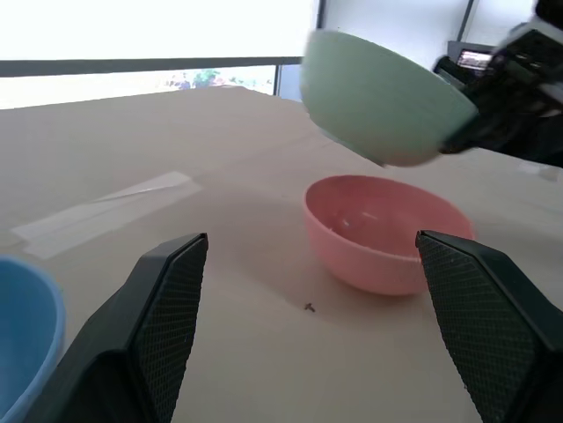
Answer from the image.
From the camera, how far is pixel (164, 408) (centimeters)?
Depth: 6.8 centimeters.
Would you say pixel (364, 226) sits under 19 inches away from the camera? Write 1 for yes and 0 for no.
1
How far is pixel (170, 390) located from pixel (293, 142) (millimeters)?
I get 542 millimeters.
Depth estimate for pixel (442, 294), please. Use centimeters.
Estimated at 8.9 centimeters.
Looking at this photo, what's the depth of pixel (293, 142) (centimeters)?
Close to 58.8 centimeters.
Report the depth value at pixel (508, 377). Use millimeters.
Around 63 millimeters.
